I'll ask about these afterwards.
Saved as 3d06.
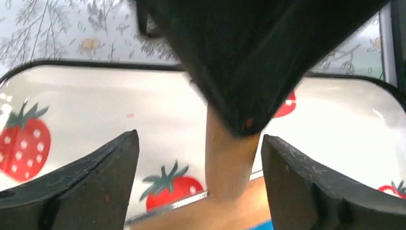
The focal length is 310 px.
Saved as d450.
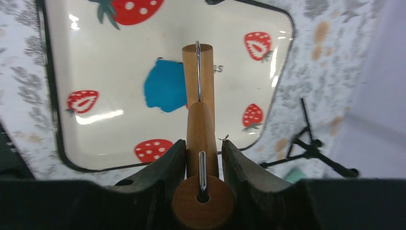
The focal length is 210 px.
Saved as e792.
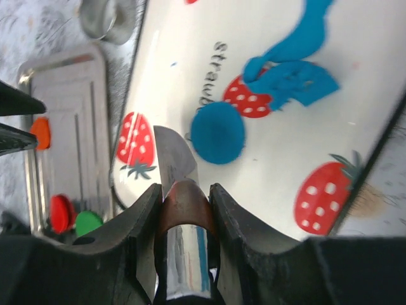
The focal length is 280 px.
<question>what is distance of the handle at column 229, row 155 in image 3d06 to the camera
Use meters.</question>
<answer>0.125 m.</answer>
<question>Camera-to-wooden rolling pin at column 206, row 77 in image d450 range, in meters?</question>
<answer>0.204 m.</answer>
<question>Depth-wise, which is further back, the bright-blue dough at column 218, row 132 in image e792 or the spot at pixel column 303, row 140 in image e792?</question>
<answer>The bright-blue dough at column 218, row 132 in image e792.</answer>
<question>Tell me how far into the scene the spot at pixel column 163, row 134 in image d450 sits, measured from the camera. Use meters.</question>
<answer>0.345 m.</answer>
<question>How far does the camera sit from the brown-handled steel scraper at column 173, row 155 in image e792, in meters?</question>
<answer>0.233 m.</answer>
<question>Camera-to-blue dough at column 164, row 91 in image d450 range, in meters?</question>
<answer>0.311 m.</answer>
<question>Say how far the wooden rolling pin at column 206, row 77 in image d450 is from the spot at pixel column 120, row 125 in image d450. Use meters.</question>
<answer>0.169 m.</answer>
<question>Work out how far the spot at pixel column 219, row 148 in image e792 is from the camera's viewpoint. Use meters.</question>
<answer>0.286 m.</answer>
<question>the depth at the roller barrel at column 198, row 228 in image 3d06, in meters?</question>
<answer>0.161 m.</answer>
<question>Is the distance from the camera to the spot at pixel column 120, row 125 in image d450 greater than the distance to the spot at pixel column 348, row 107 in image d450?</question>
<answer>No.</answer>
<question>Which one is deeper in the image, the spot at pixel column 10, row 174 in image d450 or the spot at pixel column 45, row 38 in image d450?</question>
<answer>The spot at pixel column 10, row 174 in image d450.</answer>
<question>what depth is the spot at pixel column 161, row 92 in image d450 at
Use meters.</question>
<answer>0.309 m.</answer>
